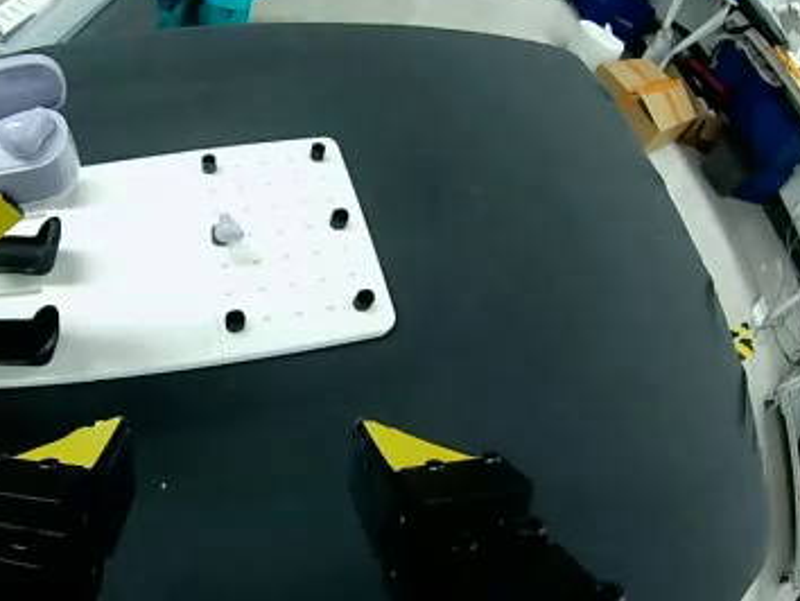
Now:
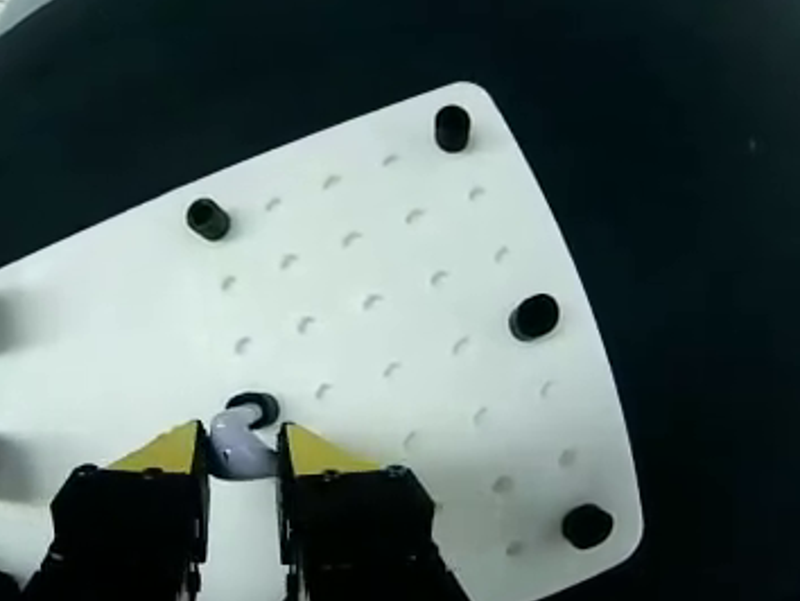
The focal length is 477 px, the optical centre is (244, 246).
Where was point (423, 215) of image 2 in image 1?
[299, 181]
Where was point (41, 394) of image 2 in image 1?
[98, 229]
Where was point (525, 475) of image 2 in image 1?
[335, 279]
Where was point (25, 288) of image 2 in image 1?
[94, 179]
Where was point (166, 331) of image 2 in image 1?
[179, 206]
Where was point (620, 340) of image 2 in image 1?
[381, 245]
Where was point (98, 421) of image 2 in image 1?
[134, 242]
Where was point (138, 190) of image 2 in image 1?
[165, 151]
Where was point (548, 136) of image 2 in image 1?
[360, 167]
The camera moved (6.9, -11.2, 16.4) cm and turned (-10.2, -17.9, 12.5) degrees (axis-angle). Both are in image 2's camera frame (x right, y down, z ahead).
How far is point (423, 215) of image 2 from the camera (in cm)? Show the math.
Match in image 1: (299, 181)
Lens distortion: too large to triangulate
Estimated depth ≈ 13.1 cm
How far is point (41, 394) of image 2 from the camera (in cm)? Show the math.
Match in image 1: (98, 229)
Lens distortion: too large to triangulate
Estimated depth ≈ 15.9 cm
